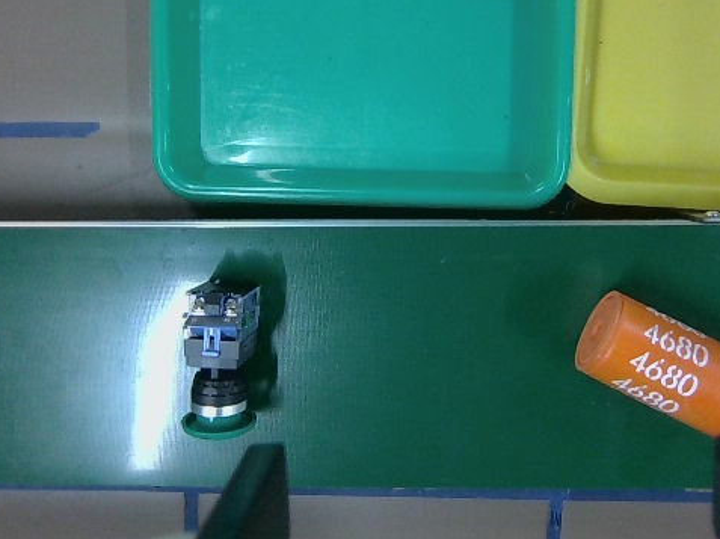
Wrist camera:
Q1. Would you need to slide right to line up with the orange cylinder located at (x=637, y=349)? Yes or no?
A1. yes

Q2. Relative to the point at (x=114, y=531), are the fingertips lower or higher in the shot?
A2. higher

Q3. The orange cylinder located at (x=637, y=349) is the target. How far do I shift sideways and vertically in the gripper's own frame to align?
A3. 8.4 centimetres to the right, then 3.6 centimetres down

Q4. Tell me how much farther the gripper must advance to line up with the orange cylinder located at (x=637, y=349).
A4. 18.5 centimetres

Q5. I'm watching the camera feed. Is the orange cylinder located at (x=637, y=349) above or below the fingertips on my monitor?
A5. above

